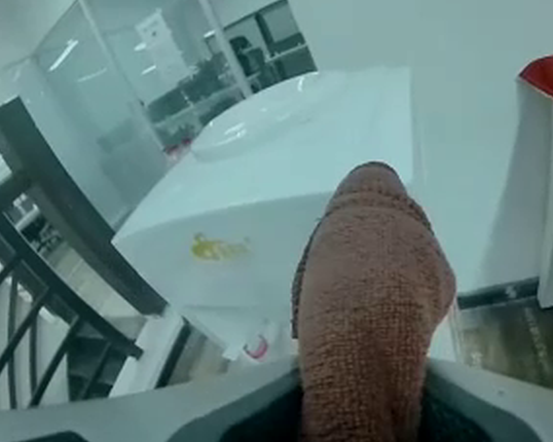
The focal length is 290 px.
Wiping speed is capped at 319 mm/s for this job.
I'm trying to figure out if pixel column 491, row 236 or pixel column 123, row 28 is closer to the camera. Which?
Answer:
pixel column 491, row 236
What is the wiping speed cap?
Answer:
The wiping speed cap is 319 mm/s.
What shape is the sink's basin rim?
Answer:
Rounded, like an oval
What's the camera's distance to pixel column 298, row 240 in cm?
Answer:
18.4
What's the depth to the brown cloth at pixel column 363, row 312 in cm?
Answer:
6.9
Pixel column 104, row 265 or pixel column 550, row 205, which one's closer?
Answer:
pixel column 550, row 205
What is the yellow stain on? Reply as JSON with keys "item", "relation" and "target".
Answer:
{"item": "yellow stain", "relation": "on", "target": "front of the white sink"}
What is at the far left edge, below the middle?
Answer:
A dark railing
